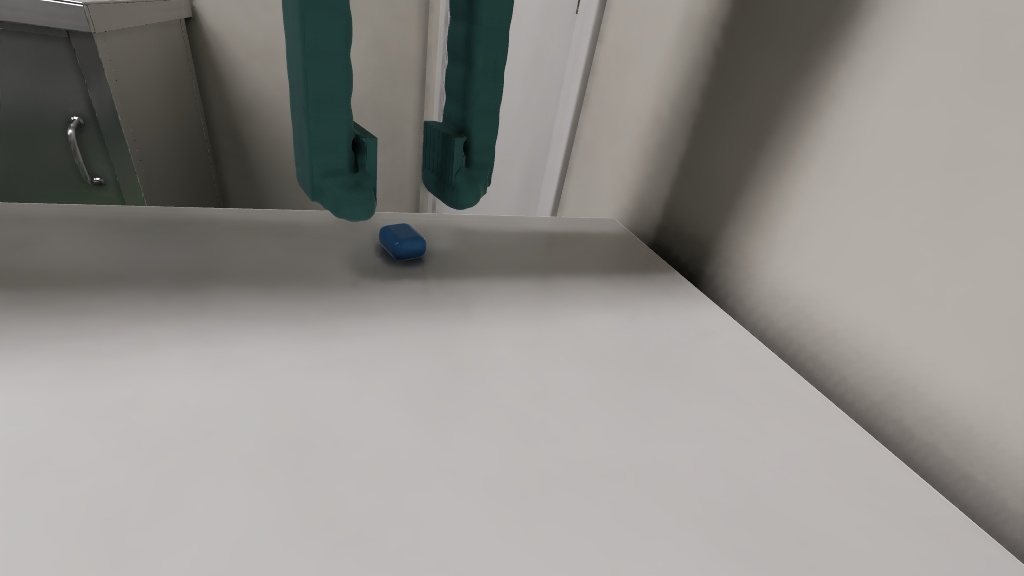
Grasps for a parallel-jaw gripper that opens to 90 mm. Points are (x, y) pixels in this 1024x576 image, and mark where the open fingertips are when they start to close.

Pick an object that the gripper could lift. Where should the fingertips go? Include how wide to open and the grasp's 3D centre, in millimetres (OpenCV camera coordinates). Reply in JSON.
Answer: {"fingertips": [[368, 255], [429, 242]], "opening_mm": 43, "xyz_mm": [-71, -25, 268]}

